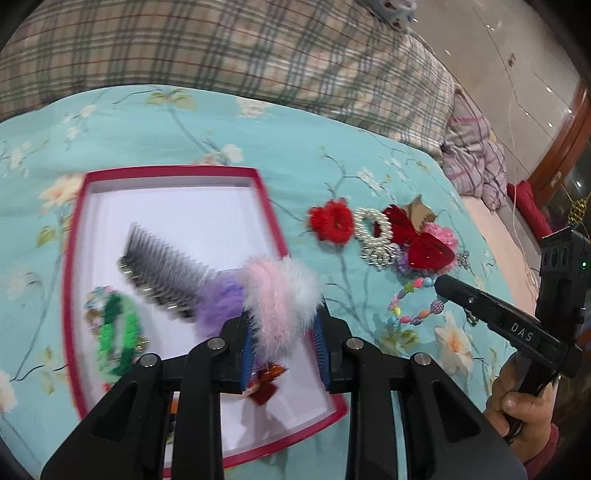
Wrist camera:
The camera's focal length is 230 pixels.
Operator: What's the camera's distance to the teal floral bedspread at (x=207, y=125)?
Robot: around 27.6 centimeters
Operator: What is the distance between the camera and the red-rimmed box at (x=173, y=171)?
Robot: around 22.5 centimeters
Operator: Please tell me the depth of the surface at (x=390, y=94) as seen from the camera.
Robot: around 44.6 centimeters
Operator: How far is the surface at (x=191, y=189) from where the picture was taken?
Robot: around 24.4 centimeters
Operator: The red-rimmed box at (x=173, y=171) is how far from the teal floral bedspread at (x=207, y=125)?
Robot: around 9.9 centimeters
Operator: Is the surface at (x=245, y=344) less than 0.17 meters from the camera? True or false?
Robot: true
